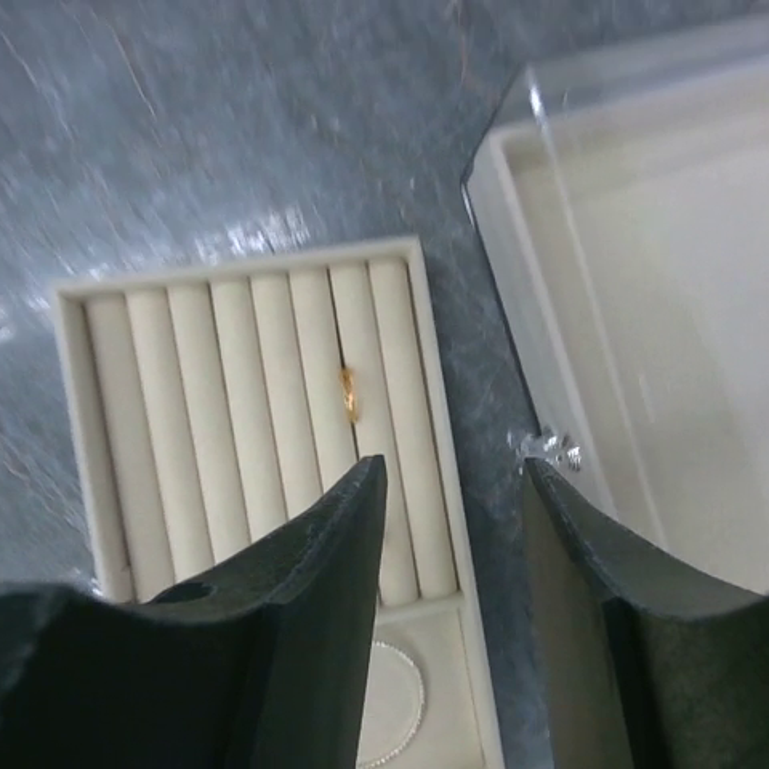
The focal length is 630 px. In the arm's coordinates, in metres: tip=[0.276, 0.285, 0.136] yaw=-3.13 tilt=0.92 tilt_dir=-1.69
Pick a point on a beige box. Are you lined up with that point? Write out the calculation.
Beige box: pixel (210, 375)
Spot straight below the gripper: (412, 448)
Offset right in the image ≈ -0.078 m
Offset up in the image ≈ 0.029 m
Image right, in the arm's axes = (cos(yaw), sin(yaw)) = (cos(-3.13), sin(-3.13)) = (-1.000, -0.012)
Image up, in the arm's axes = (-sin(yaw), cos(yaw)) = (0.012, -1.000)
Move = offset right × image right + offset up × image up = -0.078 × (-1.000, -0.012) + 0.029 × (0.012, -1.000) = (0.078, -0.028) m
New position = tip + move = (0.276, 0.285) + (0.078, -0.028) = (0.354, 0.257) m
Length of the move = √(0.078² + (-0.028)²) = 0.083 m
Lined up (within 0.02 m)? 0.083 ≥ 0.02, so no
